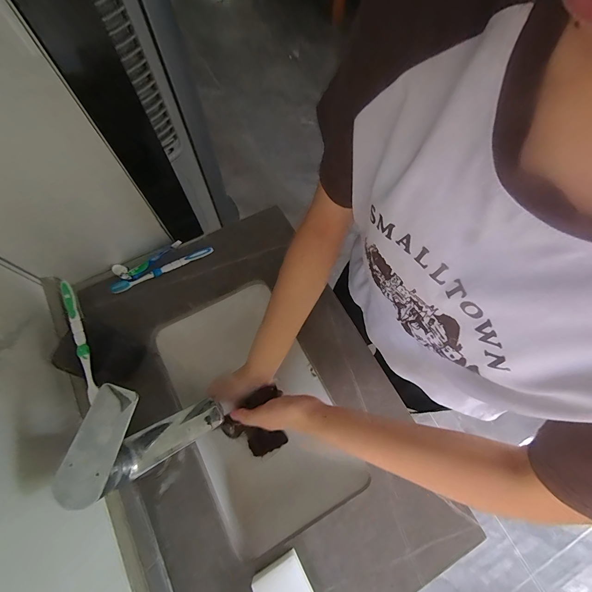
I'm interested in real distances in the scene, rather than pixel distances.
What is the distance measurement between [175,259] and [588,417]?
0.542 meters

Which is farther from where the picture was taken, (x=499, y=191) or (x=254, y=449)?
(x=254, y=449)

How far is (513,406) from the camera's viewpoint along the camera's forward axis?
0.256 metres

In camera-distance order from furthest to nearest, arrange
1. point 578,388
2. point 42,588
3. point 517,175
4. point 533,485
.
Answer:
point 42,588 → point 533,485 → point 578,388 → point 517,175

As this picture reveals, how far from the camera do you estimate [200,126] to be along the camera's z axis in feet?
3.338

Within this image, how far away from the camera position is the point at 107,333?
1.642 ft

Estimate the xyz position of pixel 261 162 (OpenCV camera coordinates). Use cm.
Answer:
(-18.1, -70.2, 164.3)

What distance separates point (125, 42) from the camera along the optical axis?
648 mm

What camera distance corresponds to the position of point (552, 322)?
0.190 metres

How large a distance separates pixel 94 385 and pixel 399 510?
43.2 cm

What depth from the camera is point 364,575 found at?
39.9 centimetres

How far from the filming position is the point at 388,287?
309 millimetres

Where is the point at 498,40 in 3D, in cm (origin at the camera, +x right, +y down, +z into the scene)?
(10.1, -12.7, 15.5)

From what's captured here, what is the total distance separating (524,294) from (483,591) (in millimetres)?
1440

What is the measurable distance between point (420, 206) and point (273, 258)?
352 mm

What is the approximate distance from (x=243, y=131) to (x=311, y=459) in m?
1.769

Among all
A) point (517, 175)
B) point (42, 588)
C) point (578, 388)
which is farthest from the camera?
point (42, 588)

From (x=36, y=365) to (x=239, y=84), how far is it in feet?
6.495

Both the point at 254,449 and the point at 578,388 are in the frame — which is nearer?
the point at 578,388

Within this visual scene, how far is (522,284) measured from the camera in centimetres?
19.9

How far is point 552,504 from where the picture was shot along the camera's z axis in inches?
9.49

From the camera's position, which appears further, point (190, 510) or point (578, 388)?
point (190, 510)

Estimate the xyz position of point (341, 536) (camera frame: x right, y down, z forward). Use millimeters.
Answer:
(60, 318, 413)
